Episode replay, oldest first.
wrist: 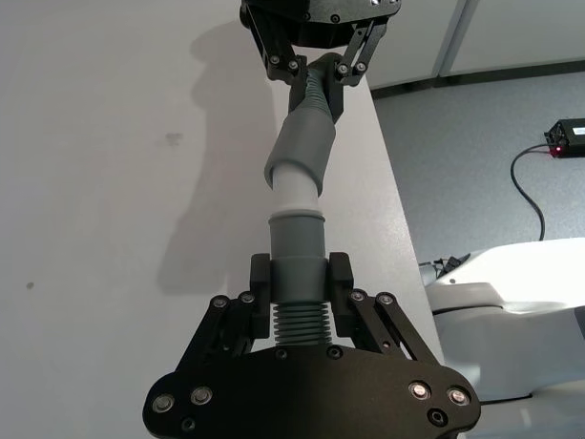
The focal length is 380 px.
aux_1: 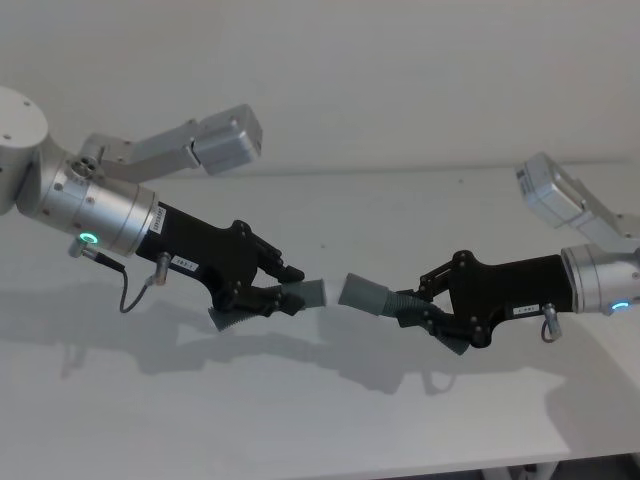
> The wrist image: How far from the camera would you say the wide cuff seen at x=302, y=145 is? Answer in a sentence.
The range from the camera to the wide cuff seen at x=302, y=145 is 7.2 inches.
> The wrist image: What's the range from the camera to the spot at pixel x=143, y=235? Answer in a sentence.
From where the picture was taken, the spot at pixel x=143, y=235 is about 10.9 inches away.
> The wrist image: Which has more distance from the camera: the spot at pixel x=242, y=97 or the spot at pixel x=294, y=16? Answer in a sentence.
As for the spot at pixel x=294, y=16 and the spot at pixel x=242, y=97, the farther away is the spot at pixel x=242, y=97.
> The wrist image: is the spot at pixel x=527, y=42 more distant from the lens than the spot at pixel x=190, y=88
yes
